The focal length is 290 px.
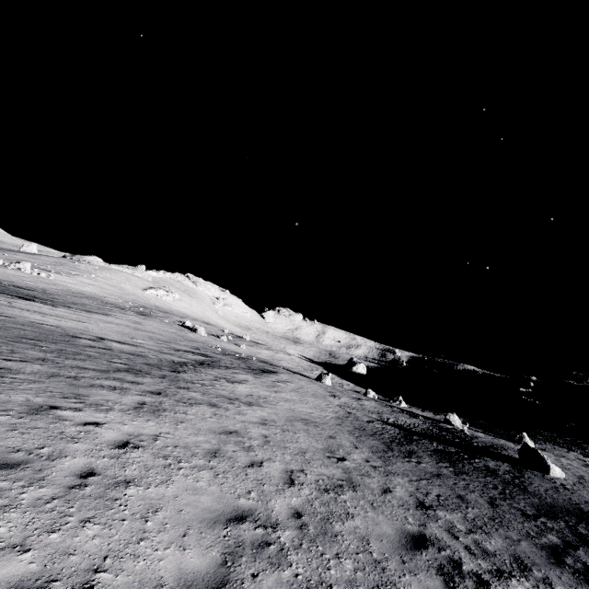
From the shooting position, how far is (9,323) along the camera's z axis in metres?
13.9

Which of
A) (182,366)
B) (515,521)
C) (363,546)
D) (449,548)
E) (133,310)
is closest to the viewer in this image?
(363,546)

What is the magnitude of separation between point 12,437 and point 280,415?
970 cm

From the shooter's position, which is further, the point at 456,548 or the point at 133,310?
the point at 133,310

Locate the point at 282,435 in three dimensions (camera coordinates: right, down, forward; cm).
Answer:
(-46, 519, 1082)

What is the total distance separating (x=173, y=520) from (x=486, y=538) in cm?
775

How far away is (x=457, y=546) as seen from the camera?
6.73m

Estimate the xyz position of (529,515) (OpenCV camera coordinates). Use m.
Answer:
(7.64, 7.19, 9.56)

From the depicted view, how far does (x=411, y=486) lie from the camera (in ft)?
32.0

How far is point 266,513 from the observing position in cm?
591

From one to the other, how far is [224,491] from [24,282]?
4431cm

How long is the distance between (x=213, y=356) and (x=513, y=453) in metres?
21.4

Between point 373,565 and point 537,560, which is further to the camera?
point 537,560

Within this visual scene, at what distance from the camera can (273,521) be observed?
5.72m

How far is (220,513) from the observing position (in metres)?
5.44

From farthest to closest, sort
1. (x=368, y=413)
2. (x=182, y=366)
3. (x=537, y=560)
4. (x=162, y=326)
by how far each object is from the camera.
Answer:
(x=162, y=326) > (x=368, y=413) > (x=182, y=366) > (x=537, y=560)

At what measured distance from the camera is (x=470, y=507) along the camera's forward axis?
30.0 feet

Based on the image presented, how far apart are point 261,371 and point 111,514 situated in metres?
19.9

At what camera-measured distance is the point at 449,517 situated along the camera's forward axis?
8.13 metres

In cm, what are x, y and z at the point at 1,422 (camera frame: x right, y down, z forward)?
(-584, 256, 587)

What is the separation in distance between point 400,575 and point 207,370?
47.0 ft

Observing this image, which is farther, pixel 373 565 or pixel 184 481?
pixel 184 481

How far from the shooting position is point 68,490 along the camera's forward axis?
473 centimetres
